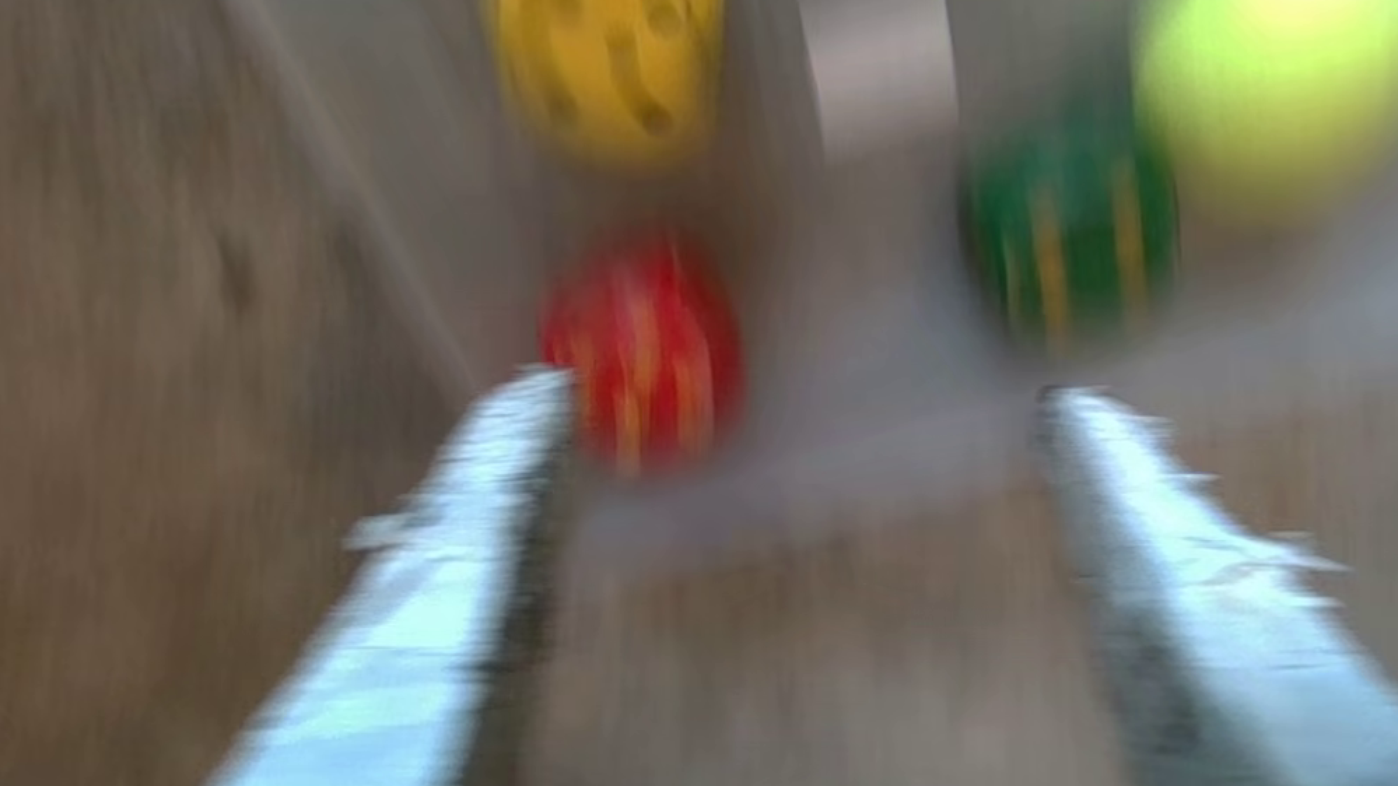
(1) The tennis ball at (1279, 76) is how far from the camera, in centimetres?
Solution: 21.2 cm
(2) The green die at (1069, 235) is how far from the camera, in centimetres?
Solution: 24.0 cm
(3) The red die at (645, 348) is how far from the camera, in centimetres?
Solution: 25.1 cm
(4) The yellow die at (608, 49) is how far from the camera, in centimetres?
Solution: 21.2 cm
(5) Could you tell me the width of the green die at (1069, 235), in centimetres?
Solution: 5.6 cm
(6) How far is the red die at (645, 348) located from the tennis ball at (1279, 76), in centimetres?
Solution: 16.9 cm
